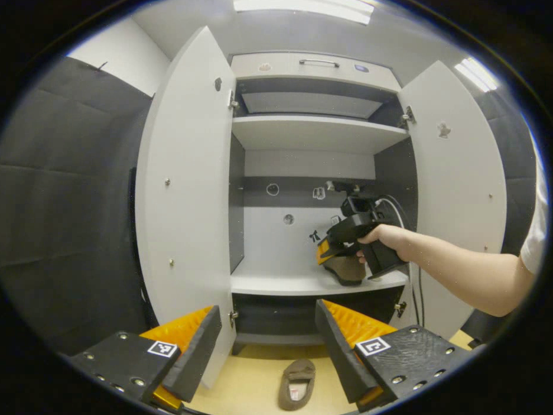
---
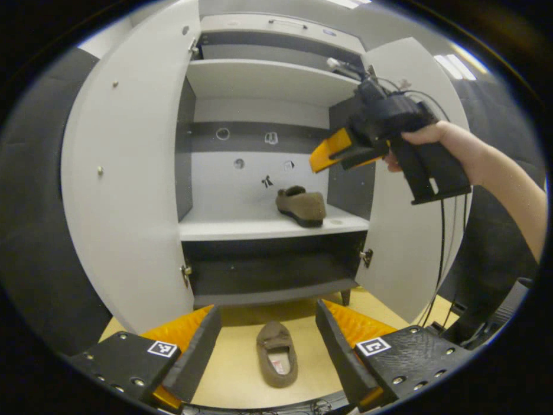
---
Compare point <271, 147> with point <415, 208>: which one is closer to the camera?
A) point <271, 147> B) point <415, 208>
B
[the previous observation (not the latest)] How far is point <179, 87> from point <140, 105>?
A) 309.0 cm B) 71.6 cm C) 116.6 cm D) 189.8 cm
C
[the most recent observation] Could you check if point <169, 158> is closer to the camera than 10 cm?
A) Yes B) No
B
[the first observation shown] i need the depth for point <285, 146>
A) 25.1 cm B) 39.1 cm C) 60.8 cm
C
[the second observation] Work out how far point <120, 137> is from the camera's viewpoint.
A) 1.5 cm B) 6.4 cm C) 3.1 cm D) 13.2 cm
D
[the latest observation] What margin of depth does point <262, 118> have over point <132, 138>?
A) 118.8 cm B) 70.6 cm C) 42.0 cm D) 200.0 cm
C
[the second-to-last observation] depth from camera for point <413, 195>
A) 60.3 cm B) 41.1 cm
B
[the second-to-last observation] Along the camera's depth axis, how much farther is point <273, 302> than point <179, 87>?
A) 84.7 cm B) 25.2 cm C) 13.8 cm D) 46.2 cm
D
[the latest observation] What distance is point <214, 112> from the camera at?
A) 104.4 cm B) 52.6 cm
B
